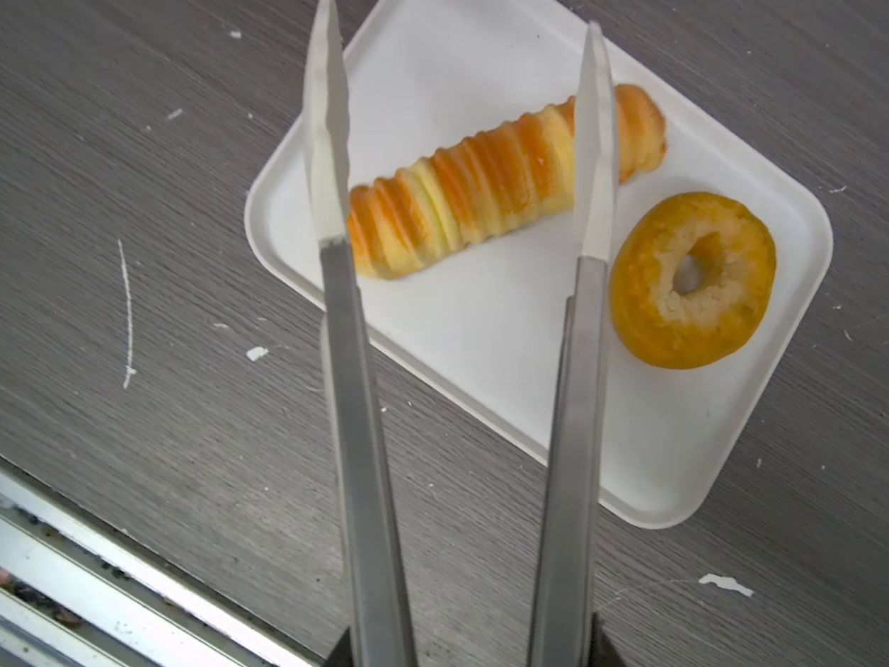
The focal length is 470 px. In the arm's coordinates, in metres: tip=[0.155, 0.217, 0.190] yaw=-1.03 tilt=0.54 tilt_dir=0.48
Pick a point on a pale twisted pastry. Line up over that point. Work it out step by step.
Pale twisted pastry: pixel (473, 192)
Where the gripper would land: (457, 489)
Offset right in the image ≈ 0.008 m
Offset up in the image ≈ 0.151 m
Image right, in the arm's axes = (cos(yaw), sin(yaw)) = (cos(-1.03), sin(-1.03)) = (0.515, -0.857)
Image up, in the arm's axes = (-sin(yaw), cos(yaw)) = (0.857, 0.515)
Move = offset right * image right + offset up * image up = 0.008 * (0.515, -0.857) + 0.151 * (0.857, 0.515) = (0.134, 0.071) m
Target = tip + move = (0.155, 0.217) + (0.134, 0.071) = (0.289, 0.288) m
Distance to move = sqrt(0.134^2 + 0.071^2) = 0.152 m
Lined up before the move (within 0.02 m)? 0.152 >= 0.02, so no
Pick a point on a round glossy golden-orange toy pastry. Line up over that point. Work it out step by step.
Round glossy golden-orange toy pastry: pixel (677, 328)
Where the gripper would land: (457, 489)
Offset right in the image ≈ 0.117 m
Offset up in the image ≈ 0.084 m
Image right, in the arm's axes = (cos(yaw), sin(yaw)) = (cos(-1.03), sin(-1.03)) = (0.515, -0.857)
Image up, in the arm's axes = (-sin(yaw), cos(yaw)) = (0.857, 0.515)
Move = offset right * image right + offset up * image up = 0.117 * (0.515, -0.857) + 0.084 * (0.857, 0.515) = (0.132, -0.057) m
Target = tip + move = (0.155, 0.217) + (0.132, -0.057) = (0.287, 0.160) m
Distance to move = sqrt(0.132^2 + (-0.057)^2) = 0.144 m
Lined up before the move (within 0.02 m)? 0.144 >= 0.02, so no
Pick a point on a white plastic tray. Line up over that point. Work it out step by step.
White plastic tray: pixel (464, 47)
Where the gripper would land: (457, 489)
Offset right in the image ≈ 0.004 m
Offset up in the image ≈ 0.250 m
Image right, in the arm's axes = (cos(yaw), sin(yaw)) = (cos(-1.03), sin(-1.03)) = (0.515, -0.857)
Image up, in the arm's axes = (-sin(yaw), cos(yaw)) = (0.857, 0.515)
Move = offset right * image right + offset up * image up = 0.004 * (0.515, -0.857) + 0.250 * (0.857, 0.515) = (0.216, 0.125) m
Target = tip + move = (0.155, 0.217) + (0.216, 0.125) = (0.371, 0.342) m
Distance to move = sqrt(0.216^2 + 0.125^2) = 0.250 m
Lined up before the move (within 0.02 m)? 0.250 >= 0.02, so no
